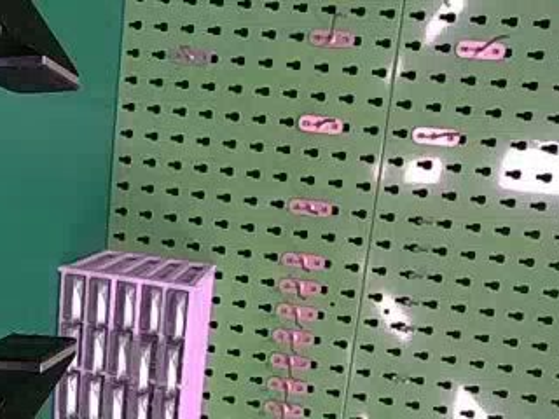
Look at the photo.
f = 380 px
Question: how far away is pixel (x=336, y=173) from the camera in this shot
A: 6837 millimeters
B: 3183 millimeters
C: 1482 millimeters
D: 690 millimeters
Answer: D

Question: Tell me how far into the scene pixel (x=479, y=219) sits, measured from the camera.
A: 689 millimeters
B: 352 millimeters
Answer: A

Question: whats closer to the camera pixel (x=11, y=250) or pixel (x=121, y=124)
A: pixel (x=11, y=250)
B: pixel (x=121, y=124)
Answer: A

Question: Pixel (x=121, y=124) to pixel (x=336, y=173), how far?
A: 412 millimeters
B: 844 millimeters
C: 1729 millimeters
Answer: A

